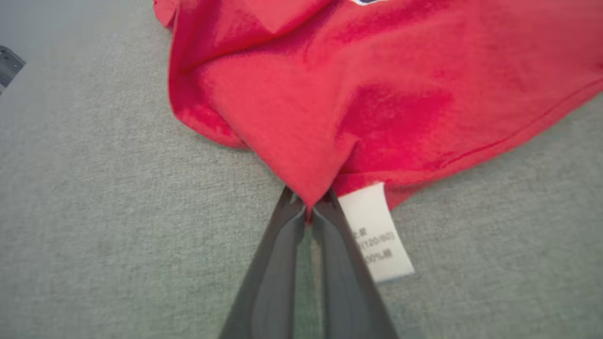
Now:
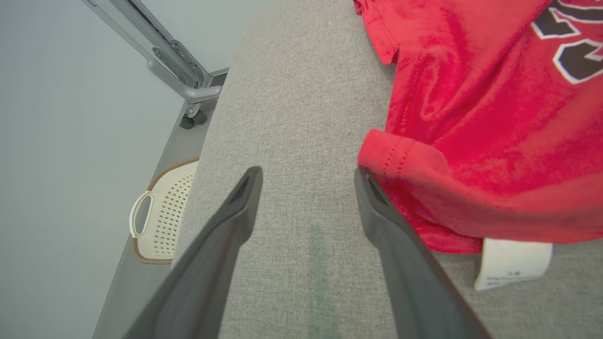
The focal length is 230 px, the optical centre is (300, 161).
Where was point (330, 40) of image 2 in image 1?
[102, 55]
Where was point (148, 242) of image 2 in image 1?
out of view
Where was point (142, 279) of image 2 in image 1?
out of view
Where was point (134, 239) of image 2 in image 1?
out of view
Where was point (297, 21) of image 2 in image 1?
[84, 31]
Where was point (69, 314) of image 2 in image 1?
out of view
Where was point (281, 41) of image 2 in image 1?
[58, 54]
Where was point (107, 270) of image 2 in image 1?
out of view
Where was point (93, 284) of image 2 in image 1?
out of view
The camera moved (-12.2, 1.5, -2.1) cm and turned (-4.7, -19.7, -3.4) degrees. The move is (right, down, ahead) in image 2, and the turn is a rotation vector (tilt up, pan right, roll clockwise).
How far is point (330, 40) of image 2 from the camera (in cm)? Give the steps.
Match in image 1: (102, 55)
Lens distortion: too large to triangulate
Depth ≈ 24.4 cm
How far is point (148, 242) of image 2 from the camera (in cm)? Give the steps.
Match in image 1: out of view, so can't triangulate
Depth ≈ 52.9 cm
